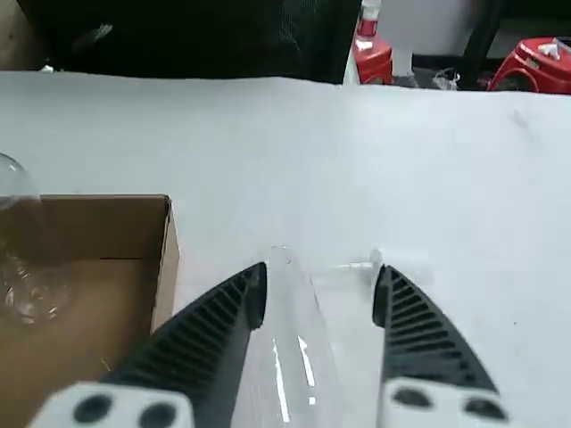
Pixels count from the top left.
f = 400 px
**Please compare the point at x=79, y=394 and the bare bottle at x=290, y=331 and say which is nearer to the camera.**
Closer: the point at x=79, y=394

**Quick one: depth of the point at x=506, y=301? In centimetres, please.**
About 27.1 cm from the camera.

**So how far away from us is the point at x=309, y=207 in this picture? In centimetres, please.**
32.0 cm, roughly.

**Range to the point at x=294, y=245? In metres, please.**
Looks like 0.290 m.

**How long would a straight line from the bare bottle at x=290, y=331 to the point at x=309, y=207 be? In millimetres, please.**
Around 110 mm.

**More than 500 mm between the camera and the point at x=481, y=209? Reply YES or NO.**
NO.

